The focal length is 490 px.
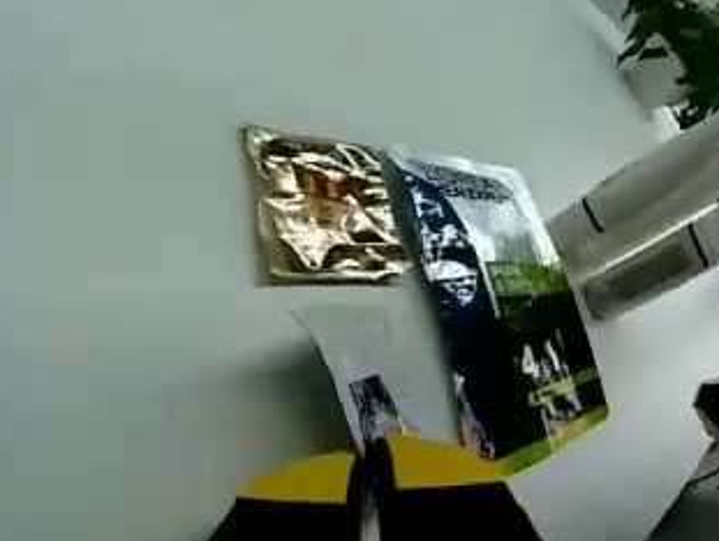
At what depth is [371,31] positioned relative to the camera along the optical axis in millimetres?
272

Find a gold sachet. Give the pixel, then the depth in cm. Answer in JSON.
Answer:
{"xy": [324, 206], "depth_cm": 18.7}

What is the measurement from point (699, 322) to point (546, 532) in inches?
16.28

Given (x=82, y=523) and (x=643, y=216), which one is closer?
(x=82, y=523)

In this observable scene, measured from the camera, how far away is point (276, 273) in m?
0.162

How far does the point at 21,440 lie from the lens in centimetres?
9.5

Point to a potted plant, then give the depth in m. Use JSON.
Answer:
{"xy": [694, 45], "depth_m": 0.696}

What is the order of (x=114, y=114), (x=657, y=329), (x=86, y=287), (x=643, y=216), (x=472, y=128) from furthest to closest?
(x=657, y=329), (x=472, y=128), (x=643, y=216), (x=114, y=114), (x=86, y=287)

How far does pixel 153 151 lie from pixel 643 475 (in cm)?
32.3

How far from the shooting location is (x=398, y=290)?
0.634 ft

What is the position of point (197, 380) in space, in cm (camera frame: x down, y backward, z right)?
(3.2, -13.1, -4.6)

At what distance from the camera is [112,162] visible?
140mm

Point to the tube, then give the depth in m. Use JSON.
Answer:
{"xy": [676, 160], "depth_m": 0.221}

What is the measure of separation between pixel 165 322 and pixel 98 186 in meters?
0.048

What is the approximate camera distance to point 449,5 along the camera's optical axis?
37.9 centimetres

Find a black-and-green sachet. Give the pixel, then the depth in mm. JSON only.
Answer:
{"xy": [514, 315], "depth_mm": 225}

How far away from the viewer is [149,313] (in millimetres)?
130

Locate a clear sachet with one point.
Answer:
(377, 375)

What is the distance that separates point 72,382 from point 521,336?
18.8 centimetres

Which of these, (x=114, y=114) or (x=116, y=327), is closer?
(x=116, y=327)

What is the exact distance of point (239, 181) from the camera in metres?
0.168

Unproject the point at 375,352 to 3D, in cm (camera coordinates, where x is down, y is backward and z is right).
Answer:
(2.9, -17.1, 0.6)
